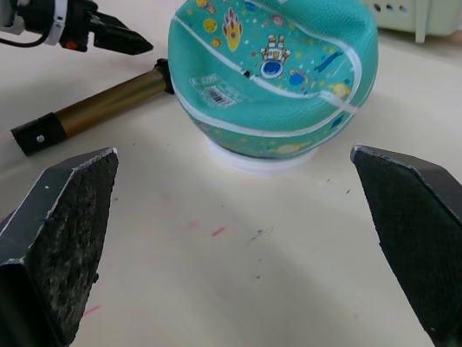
> Which way should the gold cylinder near (87, 113) slide to reach the farther side edge of the photo, left or right?
right
> Which side should I shove the gold cylinder near (87, 113) from, right or left, so it slides out of the frame across the closer side edge?
right
